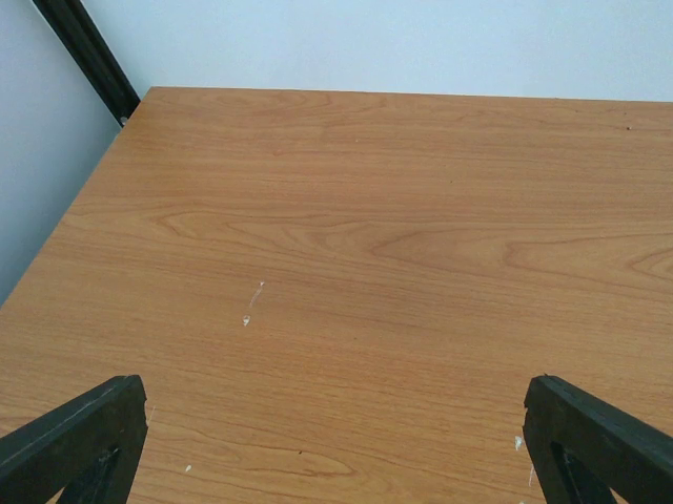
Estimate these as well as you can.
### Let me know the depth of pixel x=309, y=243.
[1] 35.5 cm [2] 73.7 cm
1

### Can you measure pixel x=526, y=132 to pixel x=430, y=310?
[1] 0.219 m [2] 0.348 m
1

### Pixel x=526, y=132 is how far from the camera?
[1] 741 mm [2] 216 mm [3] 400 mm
3

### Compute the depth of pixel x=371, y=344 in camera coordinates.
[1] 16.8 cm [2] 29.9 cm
2

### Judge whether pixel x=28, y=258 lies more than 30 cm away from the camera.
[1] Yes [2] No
1

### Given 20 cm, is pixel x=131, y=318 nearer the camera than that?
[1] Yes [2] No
2

